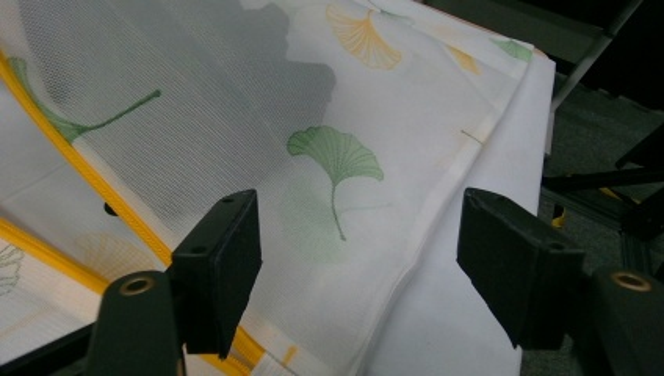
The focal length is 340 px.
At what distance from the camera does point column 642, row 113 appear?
About 187.5 cm

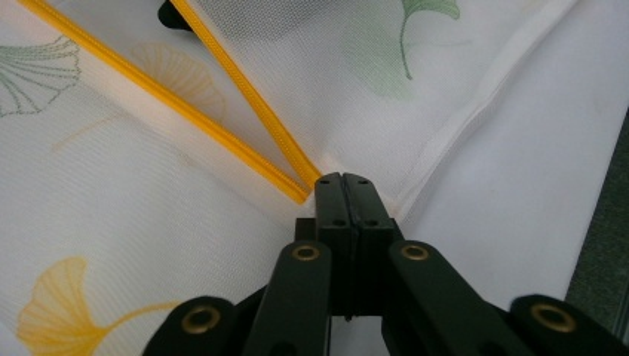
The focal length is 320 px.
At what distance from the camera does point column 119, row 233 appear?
About 10.5 cm

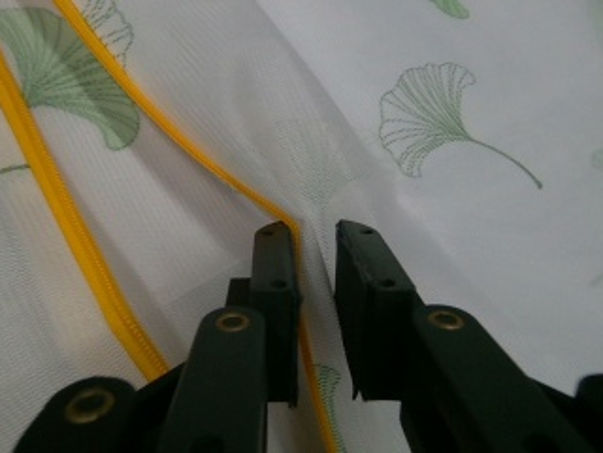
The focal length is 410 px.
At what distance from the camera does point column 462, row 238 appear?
About 13.4 cm

